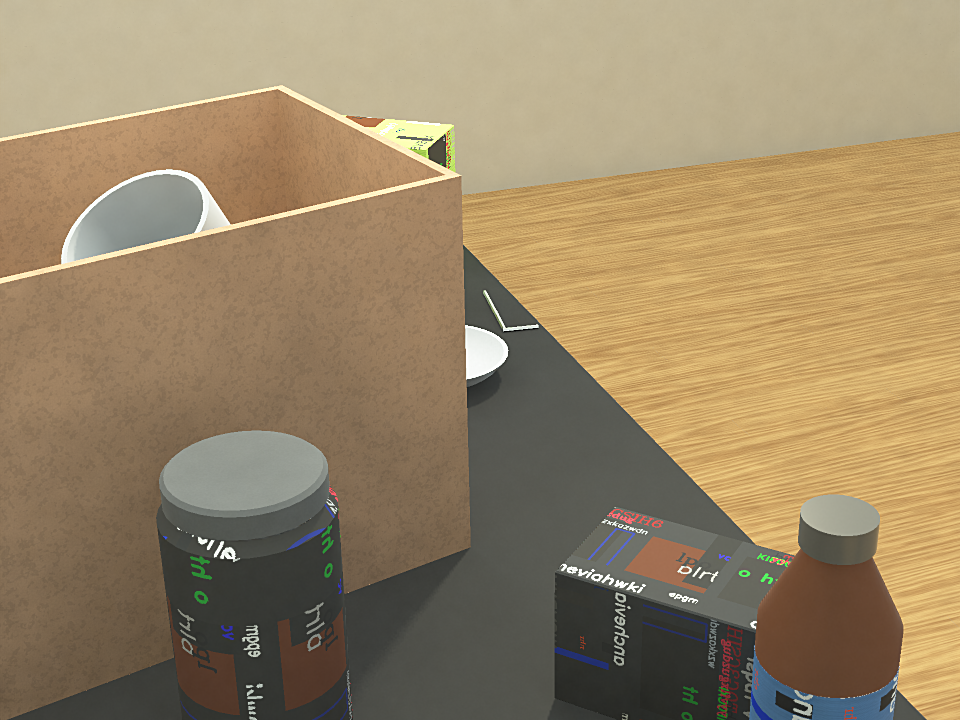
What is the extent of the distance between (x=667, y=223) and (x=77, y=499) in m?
2.679

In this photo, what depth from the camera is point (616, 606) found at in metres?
0.707

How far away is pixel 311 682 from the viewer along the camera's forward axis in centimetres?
67.2

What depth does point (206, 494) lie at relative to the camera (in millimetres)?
640

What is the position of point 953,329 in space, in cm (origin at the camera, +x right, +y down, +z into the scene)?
(85.9, -5.5, 280.9)

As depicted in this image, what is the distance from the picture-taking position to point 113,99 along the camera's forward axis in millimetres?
3164

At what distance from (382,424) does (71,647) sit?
189 millimetres

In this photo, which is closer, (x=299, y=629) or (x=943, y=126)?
(x=299, y=629)

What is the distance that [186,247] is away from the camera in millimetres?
705

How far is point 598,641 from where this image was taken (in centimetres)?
72.1

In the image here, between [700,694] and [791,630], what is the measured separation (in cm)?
11.7

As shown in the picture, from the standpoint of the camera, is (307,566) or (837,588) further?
(307,566)

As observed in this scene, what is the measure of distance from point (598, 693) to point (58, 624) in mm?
260

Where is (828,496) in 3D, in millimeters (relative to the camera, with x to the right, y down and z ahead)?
(136, 53, 605)

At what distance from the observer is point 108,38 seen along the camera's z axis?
3.110 m

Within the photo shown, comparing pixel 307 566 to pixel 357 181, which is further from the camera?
pixel 357 181

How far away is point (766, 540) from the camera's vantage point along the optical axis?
86.42 inches
